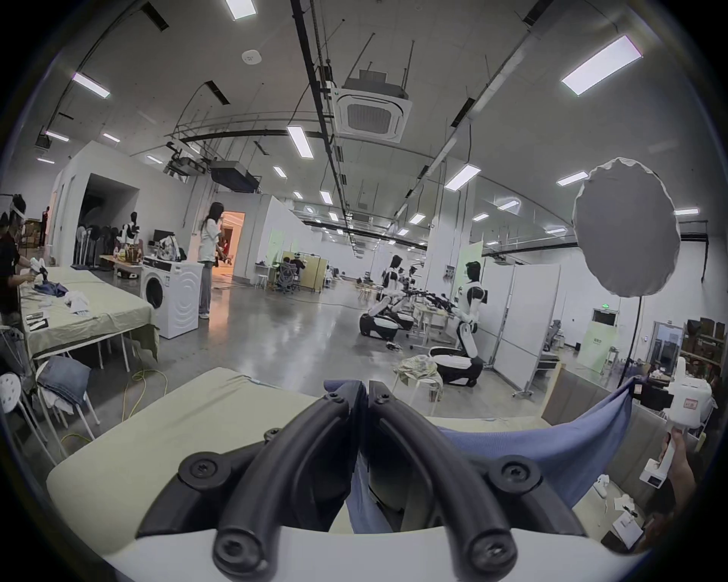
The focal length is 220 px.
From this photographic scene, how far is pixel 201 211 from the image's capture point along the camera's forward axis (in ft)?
18.43

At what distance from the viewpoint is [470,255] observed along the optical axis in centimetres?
374.9

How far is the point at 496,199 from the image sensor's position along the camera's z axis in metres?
6.68

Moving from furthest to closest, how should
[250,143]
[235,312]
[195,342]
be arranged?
[250,143] → [235,312] → [195,342]

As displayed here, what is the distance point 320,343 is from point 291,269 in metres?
4.23

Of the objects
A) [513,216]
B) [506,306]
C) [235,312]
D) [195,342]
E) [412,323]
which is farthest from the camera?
[513,216]

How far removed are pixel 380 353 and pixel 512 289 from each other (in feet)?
7.94

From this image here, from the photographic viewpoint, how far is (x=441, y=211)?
5.92 meters

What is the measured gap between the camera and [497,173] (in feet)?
17.47

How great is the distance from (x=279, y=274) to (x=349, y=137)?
4916 millimetres

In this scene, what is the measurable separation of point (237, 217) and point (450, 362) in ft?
25.59

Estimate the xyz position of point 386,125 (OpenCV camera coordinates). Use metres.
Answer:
(0.326, -2.401, 2.486)

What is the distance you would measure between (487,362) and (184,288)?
4.57 meters

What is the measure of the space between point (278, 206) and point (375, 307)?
554.7 cm

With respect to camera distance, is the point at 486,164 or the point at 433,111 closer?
the point at 433,111

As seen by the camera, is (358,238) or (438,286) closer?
(438,286)

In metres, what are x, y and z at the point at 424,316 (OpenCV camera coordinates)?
(1.308, 0.543, 4.543)

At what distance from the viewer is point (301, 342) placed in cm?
299.1

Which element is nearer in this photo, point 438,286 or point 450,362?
point 450,362

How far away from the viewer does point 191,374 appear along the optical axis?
1.36 metres

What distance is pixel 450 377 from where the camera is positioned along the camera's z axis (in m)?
2.36

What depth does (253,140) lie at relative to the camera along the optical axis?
5.90 m

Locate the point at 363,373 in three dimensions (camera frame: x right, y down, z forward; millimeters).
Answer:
(-5, 957, 2426)
